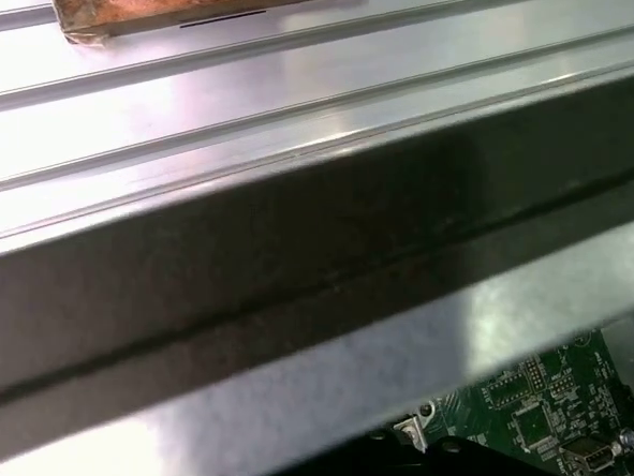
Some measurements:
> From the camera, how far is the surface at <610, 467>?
18.9 centimetres
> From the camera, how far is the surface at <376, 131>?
21.7 centimetres
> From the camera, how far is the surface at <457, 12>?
23.6 centimetres
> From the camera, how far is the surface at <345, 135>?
21.4 centimetres
